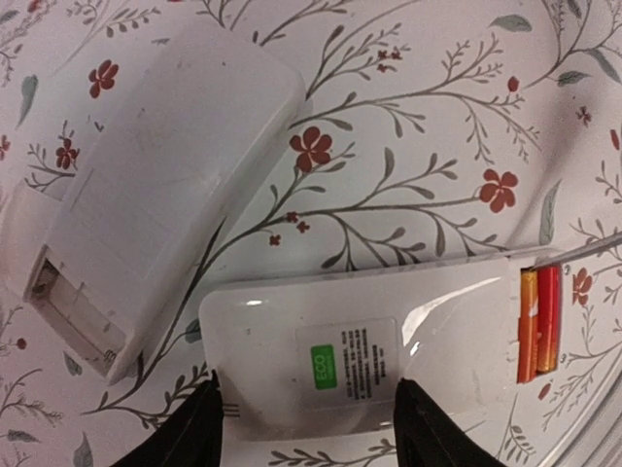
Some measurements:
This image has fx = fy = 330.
<question>Range to the spot at x=332, y=334, in cm? No need to be exact.</question>
<answer>9cm</answer>
<question>So how far is the spot at x=277, y=29 from the remote near x=368, y=356, in cm? No need to be exact.</question>
<answer>12cm</answer>
<question>What's the distance to the spot at x=277, y=29 from the camera position, in cm? No need to be exact.</question>
<answer>11cm</answer>
<question>Estimate how far from the lens the remote near x=368, y=356 is. Use cm. No need to be exact.</question>
<answer>9cm</answer>
